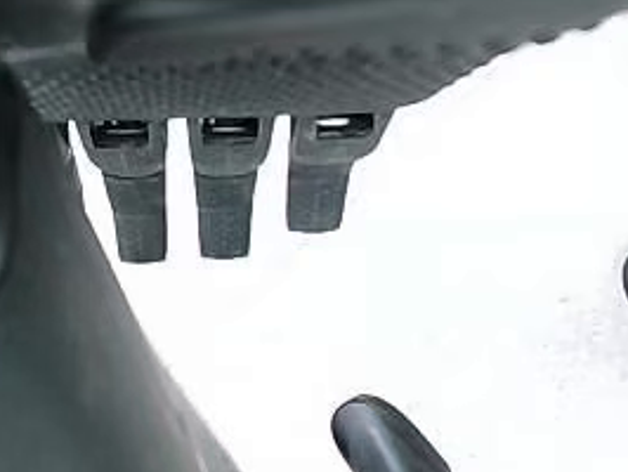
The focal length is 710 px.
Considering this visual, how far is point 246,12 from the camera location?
0.205 ft

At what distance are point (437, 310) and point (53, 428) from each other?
0.583 meters

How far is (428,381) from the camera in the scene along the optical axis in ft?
2.072

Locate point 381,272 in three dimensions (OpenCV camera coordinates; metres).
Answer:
(0.055, 0.032, 0.642)

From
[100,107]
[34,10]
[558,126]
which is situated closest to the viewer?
[34,10]

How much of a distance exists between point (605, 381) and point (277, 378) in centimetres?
26.0

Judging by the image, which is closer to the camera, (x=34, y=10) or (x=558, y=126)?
(x=34, y=10)

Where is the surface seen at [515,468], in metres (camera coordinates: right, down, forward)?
(0.160, 0.190, 0.612)

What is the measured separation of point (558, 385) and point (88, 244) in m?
0.588

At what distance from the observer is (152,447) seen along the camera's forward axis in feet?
0.244

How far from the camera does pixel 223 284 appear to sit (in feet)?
2.255

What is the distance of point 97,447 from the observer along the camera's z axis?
0.067 metres

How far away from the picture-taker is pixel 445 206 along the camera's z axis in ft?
2.067

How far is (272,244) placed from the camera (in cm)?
67.1

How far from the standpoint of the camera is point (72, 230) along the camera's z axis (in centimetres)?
6.7

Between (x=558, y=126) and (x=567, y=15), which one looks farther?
(x=558, y=126)

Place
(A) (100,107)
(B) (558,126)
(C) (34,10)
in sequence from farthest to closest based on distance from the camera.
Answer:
(B) (558,126), (A) (100,107), (C) (34,10)

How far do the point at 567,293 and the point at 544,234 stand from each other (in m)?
0.049

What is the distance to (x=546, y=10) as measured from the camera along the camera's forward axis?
6.6 cm

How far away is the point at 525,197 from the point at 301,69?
0.563 m

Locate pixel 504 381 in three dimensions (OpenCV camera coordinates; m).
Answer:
(0.149, 0.119, 0.616)

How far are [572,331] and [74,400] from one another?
58.7 cm
